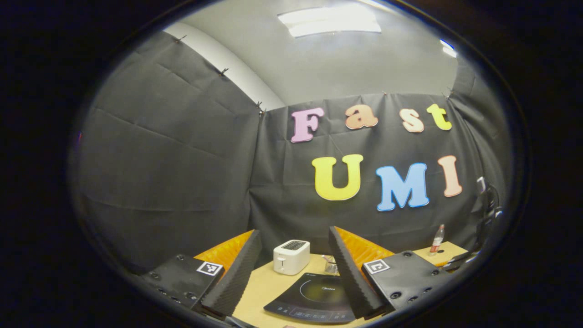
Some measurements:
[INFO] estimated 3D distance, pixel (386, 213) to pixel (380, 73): 287.0 centimetres
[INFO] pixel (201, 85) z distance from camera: 79.6 centimetres
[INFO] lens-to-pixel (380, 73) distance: 185.9 centimetres
